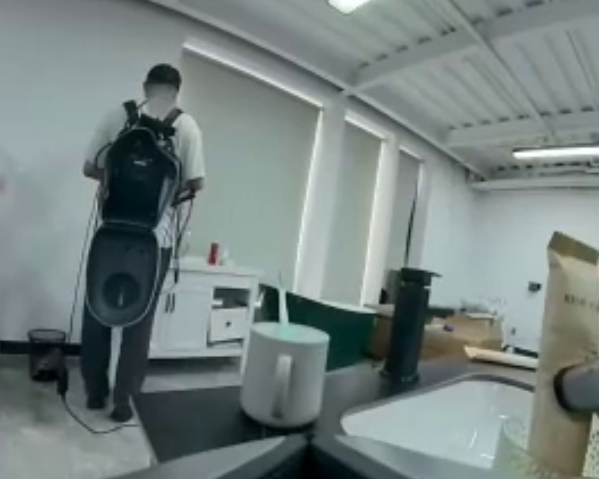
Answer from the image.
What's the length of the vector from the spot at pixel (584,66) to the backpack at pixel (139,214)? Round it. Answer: approximately 3.6 metres
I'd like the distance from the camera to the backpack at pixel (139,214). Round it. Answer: approximately 1.5 metres
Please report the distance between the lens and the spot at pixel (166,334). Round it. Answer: approximately 2.2 metres
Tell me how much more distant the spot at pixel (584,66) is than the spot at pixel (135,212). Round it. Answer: approximately 0.8 metres
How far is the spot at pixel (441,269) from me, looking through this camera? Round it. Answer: approximately 4.8 metres
